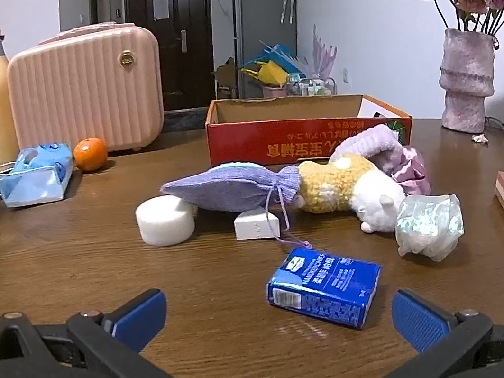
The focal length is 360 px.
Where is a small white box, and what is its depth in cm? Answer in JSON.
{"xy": [255, 225], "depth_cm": 34.2}
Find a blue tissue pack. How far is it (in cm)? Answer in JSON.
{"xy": [321, 287], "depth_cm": 24.4}
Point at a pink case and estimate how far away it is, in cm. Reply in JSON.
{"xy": [85, 87], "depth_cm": 54.2}
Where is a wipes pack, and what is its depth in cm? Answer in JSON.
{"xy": [38, 174], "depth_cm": 41.7}
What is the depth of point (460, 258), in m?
0.310
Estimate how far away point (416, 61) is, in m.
1.251
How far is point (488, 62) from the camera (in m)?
0.647
